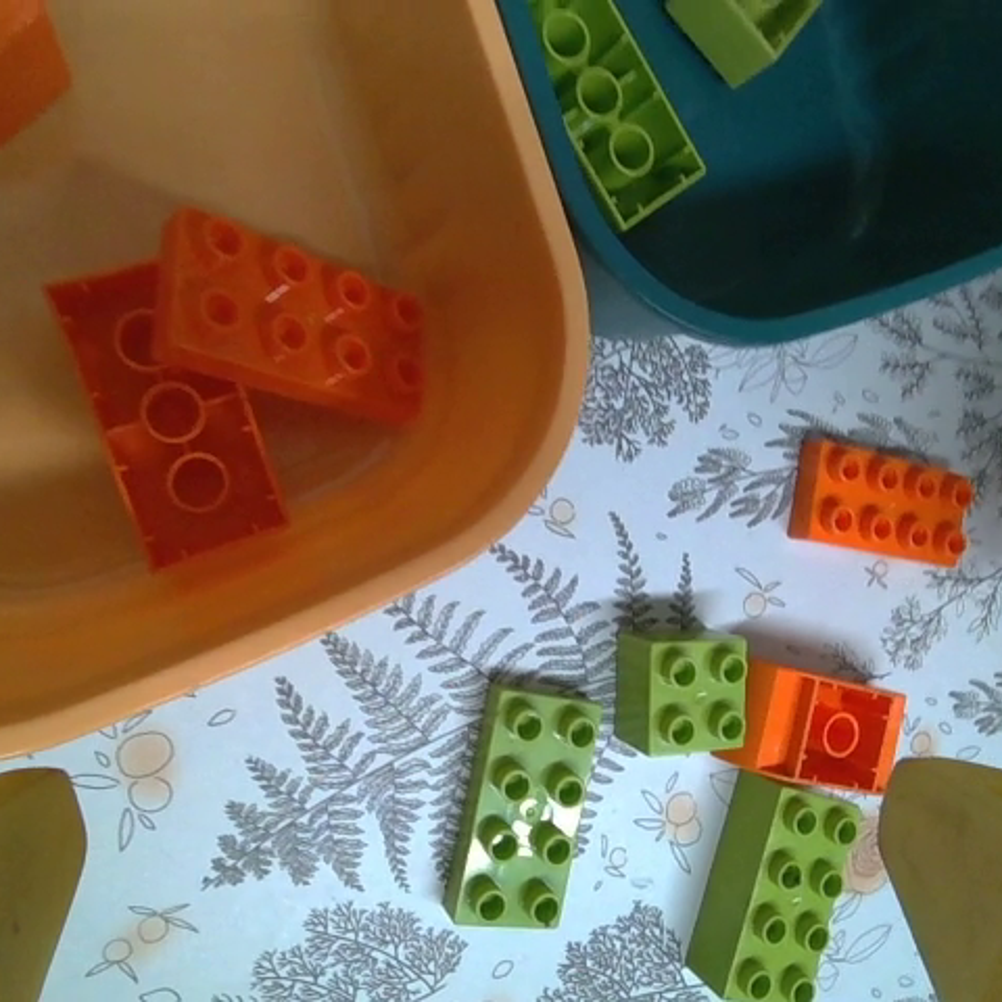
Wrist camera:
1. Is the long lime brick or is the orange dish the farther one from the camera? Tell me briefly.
That's the long lime brick.
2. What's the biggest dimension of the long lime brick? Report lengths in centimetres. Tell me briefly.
Maybe 6.4 centimeters.
